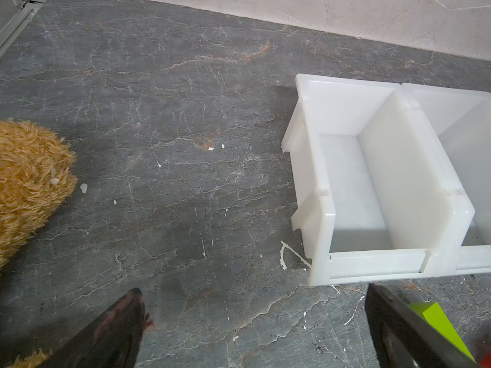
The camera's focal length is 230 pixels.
The sideways correction needed to align the end effector with the brown plush toy is 156 millimetres left.
For the fingertips to be even with the brown plush toy, the arm must advance 62 millimetres.
Measured in the wrist cam image, the brown plush toy's vertical distance from the end effector's aim line is 23 millimetres up.
